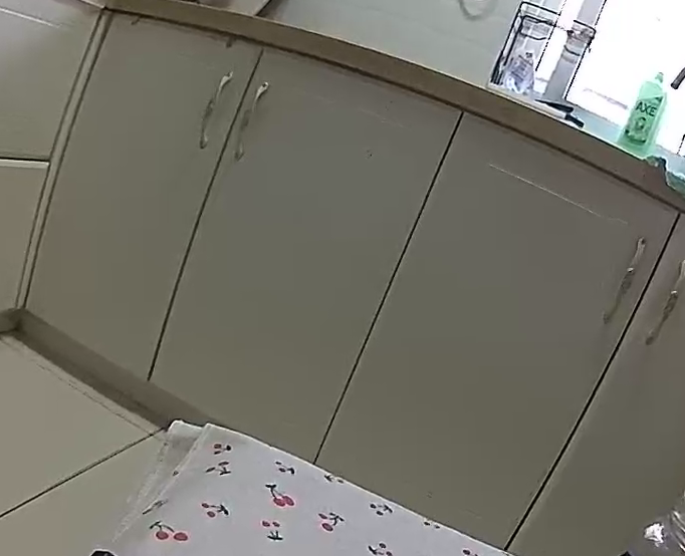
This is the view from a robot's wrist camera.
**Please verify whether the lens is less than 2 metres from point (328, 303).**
yes

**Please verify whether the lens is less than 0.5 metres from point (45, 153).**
no

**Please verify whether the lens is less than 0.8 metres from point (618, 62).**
no

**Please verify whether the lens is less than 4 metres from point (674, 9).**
yes

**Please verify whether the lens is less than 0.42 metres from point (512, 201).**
no

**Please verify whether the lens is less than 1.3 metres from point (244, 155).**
yes

